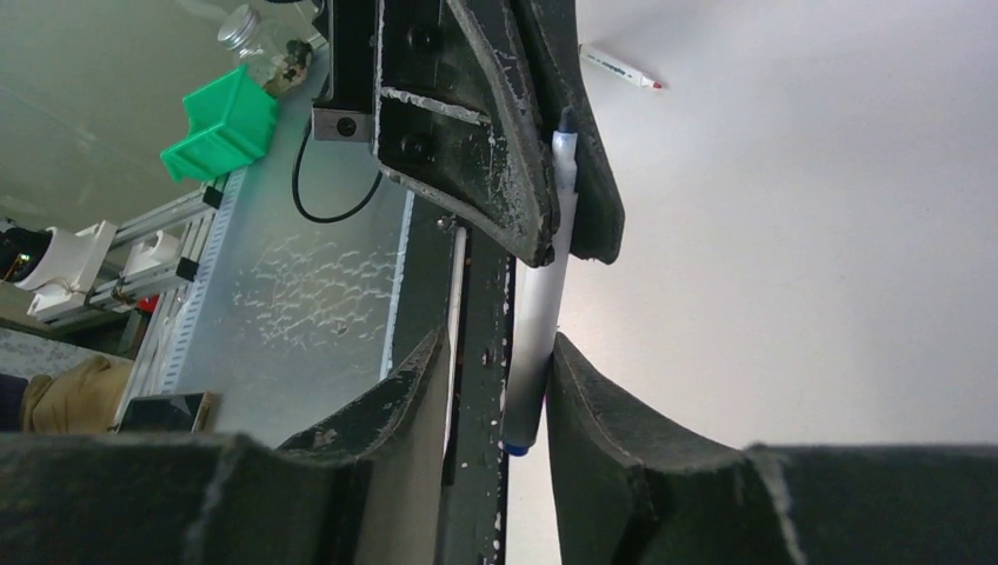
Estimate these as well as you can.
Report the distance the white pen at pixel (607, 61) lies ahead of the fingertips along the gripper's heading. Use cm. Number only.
38.2
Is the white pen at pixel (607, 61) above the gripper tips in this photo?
yes
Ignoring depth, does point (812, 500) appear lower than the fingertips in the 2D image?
yes
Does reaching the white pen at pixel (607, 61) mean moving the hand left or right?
right
